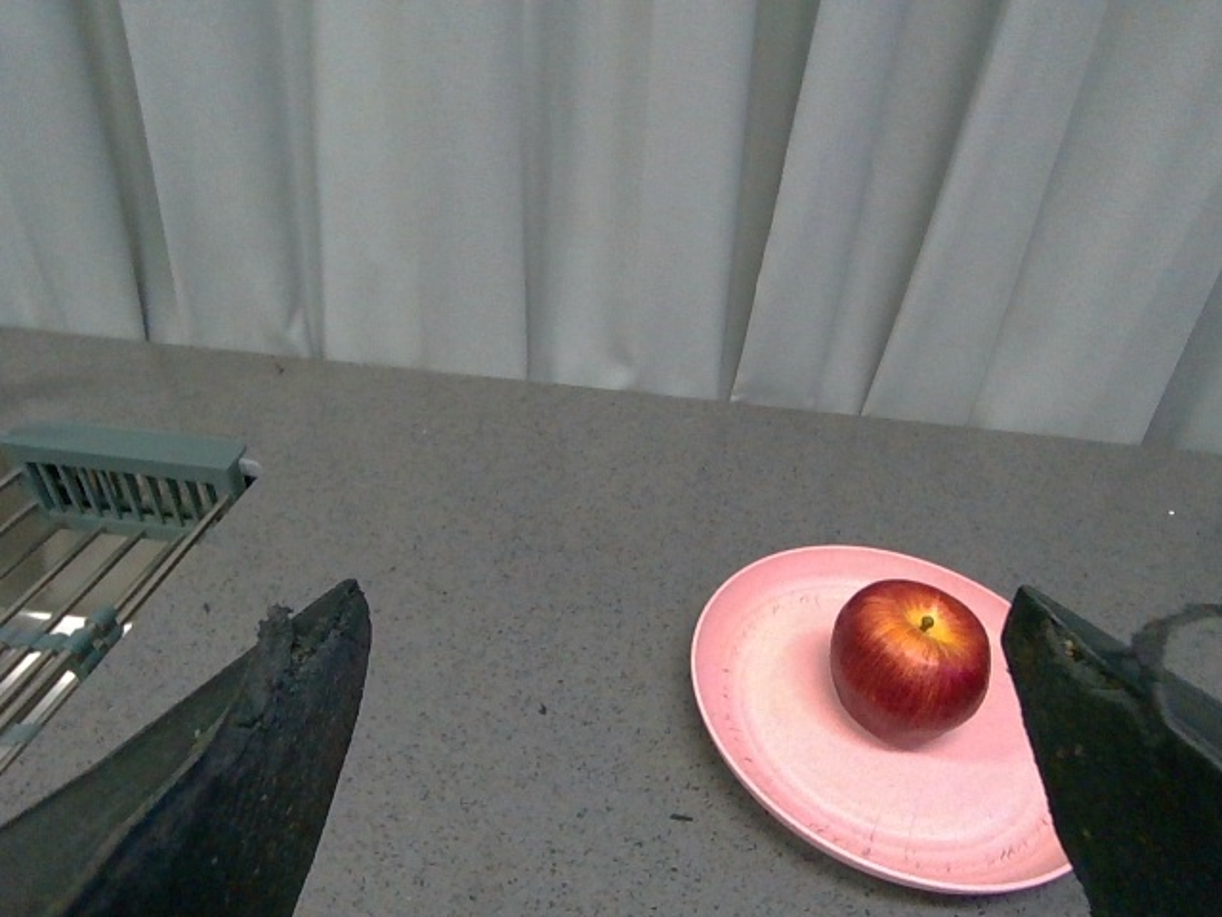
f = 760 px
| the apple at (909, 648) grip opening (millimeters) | 77 |
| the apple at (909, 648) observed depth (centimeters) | 38.0 |
